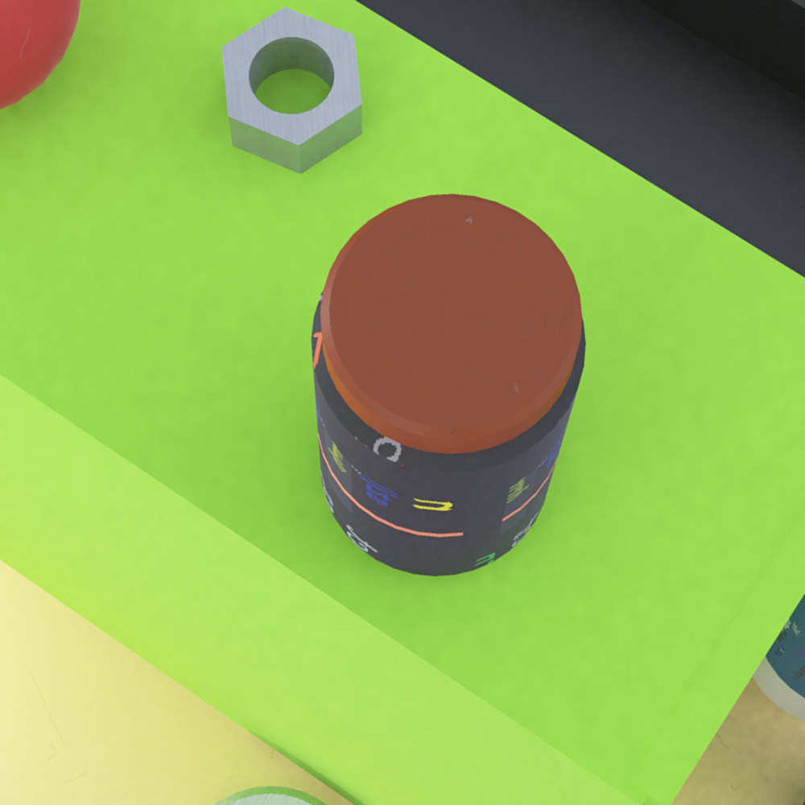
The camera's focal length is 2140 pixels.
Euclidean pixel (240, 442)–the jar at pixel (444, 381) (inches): 5.5
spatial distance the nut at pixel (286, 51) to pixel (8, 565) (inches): 18.0
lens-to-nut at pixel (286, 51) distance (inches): 24.7
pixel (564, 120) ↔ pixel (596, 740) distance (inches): 9.3
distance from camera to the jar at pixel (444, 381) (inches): 18.7
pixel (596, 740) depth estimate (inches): 22.8
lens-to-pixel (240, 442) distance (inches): 23.7
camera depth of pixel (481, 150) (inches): 24.9
